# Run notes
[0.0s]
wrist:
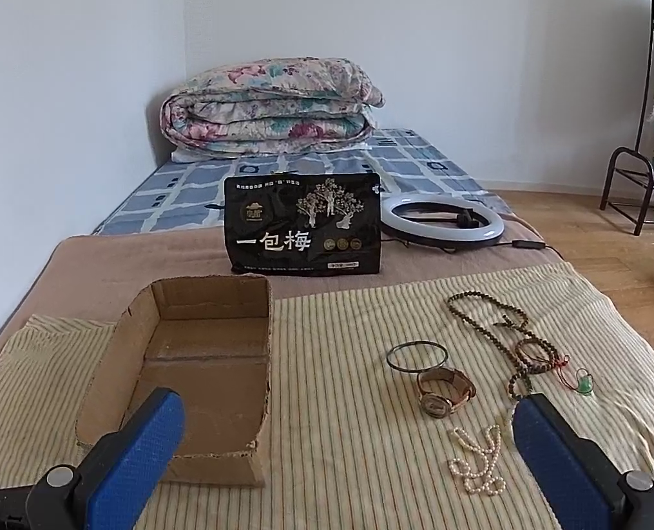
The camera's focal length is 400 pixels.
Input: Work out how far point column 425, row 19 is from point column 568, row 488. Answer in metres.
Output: 1.89 meters
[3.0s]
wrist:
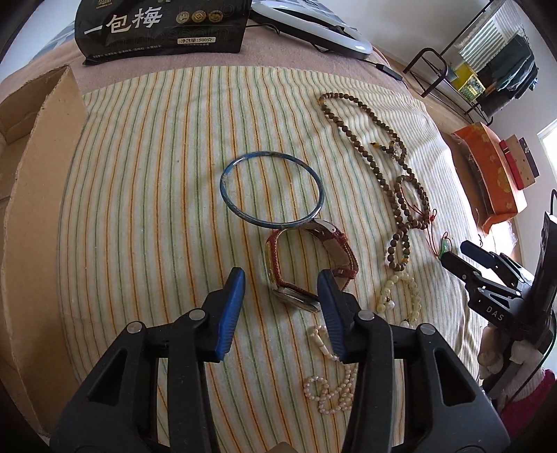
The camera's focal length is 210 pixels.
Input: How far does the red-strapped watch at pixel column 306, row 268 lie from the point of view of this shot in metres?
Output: 0.14 meters
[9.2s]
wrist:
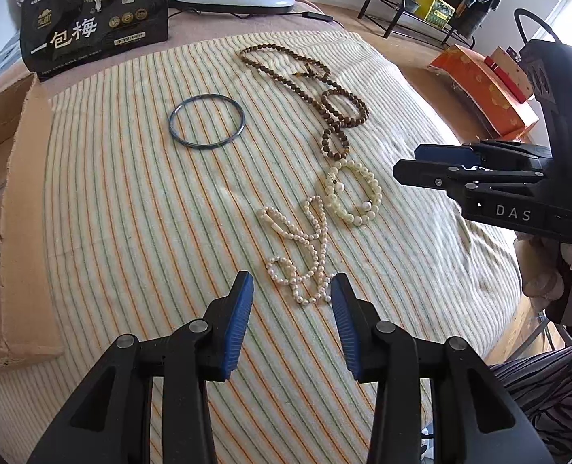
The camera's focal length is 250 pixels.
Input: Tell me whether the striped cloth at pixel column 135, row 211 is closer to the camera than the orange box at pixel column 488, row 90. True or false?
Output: True
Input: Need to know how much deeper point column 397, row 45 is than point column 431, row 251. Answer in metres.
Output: 1.03 meters
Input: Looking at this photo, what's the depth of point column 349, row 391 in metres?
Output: 0.15 meters
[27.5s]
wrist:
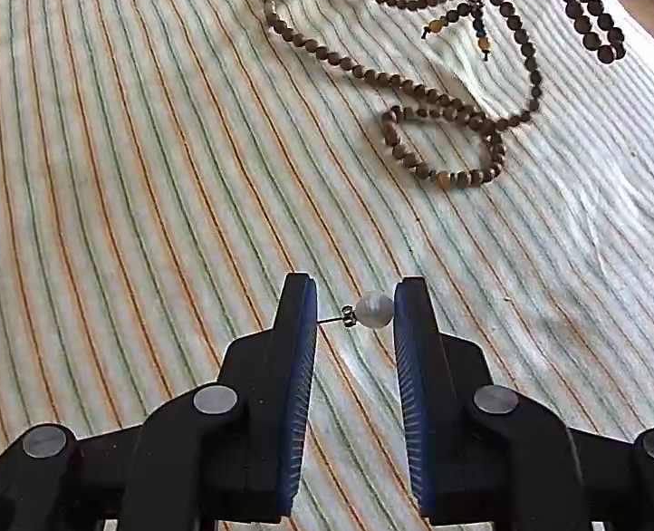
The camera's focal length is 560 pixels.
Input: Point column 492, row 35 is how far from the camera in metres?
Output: 0.28 meters
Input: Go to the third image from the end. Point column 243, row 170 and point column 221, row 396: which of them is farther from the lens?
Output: Point column 243, row 170
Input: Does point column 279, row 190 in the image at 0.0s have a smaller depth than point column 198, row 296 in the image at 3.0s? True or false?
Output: False
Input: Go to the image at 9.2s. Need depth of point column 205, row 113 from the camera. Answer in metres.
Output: 0.20 meters
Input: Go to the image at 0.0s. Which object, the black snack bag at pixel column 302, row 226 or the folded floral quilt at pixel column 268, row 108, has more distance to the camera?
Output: The folded floral quilt
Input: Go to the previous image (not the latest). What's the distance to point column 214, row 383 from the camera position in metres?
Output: 0.13 meters
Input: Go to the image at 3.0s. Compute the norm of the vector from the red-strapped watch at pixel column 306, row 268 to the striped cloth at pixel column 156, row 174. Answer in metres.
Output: 0.12 meters
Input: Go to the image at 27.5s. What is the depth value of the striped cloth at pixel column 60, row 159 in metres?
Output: 0.20 meters
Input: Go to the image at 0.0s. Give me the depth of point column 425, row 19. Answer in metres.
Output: 1.51 meters
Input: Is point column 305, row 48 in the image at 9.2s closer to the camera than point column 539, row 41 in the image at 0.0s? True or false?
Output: True
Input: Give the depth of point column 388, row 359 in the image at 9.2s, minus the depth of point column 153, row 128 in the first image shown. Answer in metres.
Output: -1.15 meters
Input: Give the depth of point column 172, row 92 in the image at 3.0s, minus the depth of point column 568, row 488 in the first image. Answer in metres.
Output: 0.09 meters
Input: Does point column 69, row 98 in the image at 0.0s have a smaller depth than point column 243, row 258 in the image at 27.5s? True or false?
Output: False
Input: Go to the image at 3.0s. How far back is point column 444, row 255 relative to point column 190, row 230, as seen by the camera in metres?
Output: 0.05 meters
